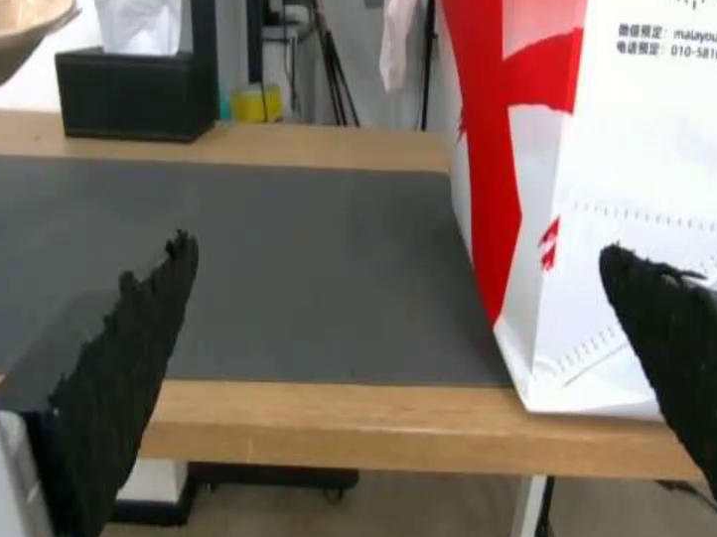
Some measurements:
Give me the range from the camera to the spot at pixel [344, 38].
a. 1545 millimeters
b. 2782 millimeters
b.
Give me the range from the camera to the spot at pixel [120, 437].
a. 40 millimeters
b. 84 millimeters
b.
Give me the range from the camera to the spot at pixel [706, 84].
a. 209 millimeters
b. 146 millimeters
a.
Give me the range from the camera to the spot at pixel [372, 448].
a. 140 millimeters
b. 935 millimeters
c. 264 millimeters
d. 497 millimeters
c.
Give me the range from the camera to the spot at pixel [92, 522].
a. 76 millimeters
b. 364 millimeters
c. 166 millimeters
a.
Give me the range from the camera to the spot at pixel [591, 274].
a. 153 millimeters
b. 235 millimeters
b.
